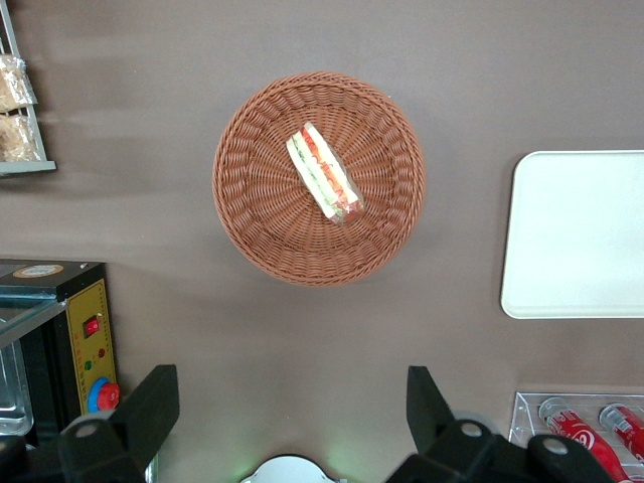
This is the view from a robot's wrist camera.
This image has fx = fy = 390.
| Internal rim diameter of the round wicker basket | 273 millimeters |
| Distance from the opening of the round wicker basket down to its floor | 46 millimeters |
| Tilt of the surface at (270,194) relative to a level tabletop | 1 deg |
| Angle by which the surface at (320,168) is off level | 40 deg |
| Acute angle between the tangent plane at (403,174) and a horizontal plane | 62 deg |
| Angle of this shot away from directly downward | 14 deg |
